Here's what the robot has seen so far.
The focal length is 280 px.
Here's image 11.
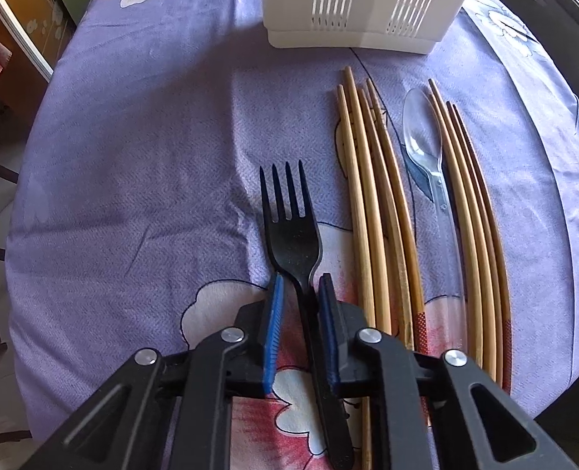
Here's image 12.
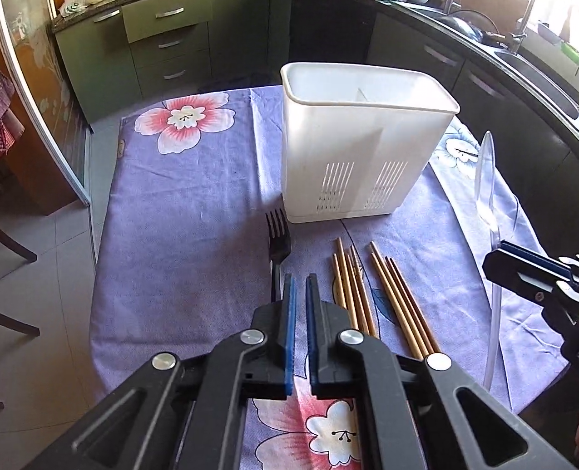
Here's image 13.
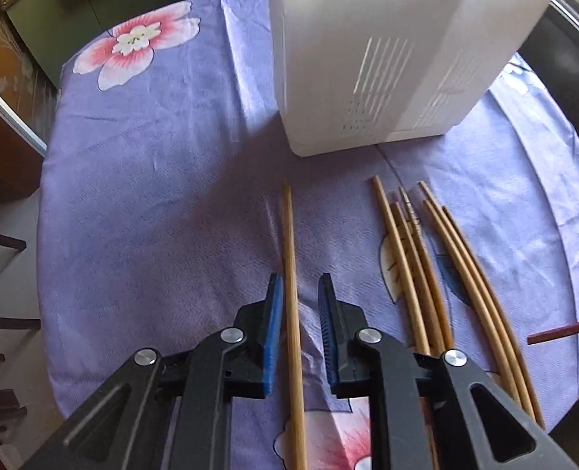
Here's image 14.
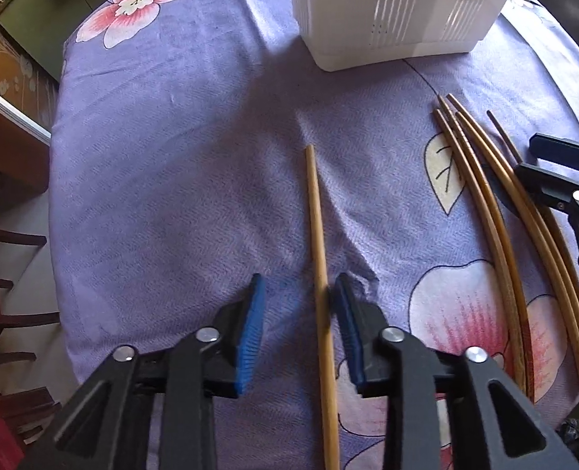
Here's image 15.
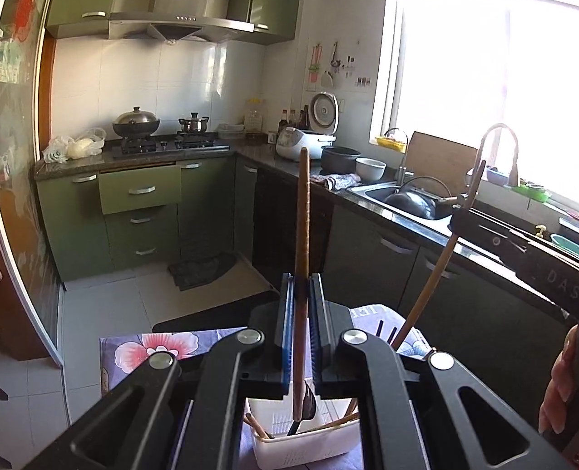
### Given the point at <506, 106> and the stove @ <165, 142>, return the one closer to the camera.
the point at <506, 106>

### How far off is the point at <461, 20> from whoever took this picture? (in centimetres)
around 94.1 cm

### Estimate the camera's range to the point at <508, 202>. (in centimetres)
around 96.3 cm

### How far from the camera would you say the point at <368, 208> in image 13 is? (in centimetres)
around 16.8 cm

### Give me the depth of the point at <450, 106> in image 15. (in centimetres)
around 118.0 cm

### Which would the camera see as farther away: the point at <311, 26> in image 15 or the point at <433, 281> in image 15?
the point at <311, 26> in image 15

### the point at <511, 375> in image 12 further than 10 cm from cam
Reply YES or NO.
YES

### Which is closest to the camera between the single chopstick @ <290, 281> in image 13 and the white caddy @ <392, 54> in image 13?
the white caddy

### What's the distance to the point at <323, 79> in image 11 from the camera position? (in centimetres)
around 15.7 cm

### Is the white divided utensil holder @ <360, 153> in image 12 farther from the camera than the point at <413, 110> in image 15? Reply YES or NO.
NO

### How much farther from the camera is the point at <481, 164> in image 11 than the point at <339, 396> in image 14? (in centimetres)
2.8 cm

